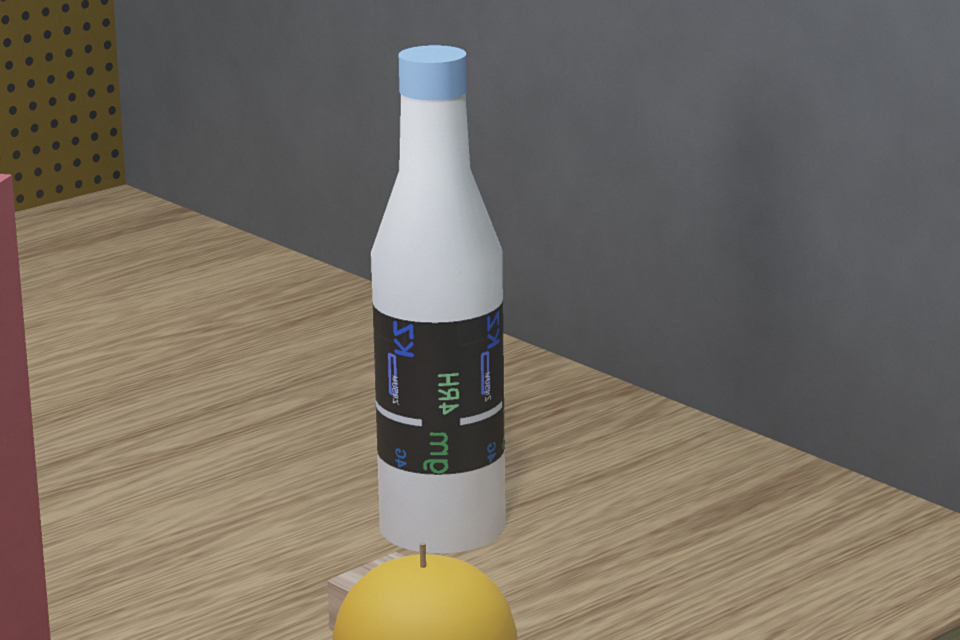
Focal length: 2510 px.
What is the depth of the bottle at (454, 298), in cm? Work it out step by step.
True size ≈ 5.9 cm
Endpoints: (372, 301), (502, 297)
Size in pixels = √((502 − 372)² + (301 − 297)²) = 130 px
Distance = focal length × true size ÷ size in pixels = 2510 × 5.9 ÷ 130 = 113.9 cm
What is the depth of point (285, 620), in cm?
110.9
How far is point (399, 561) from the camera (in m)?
1.011
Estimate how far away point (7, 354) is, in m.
1.004
